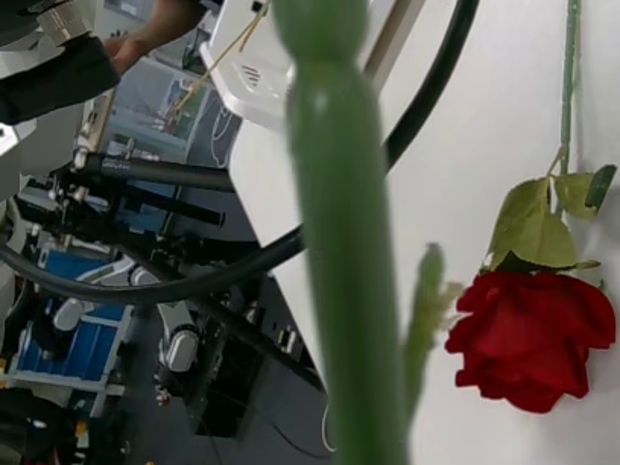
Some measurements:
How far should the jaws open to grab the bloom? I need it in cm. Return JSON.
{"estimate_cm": 6.2}
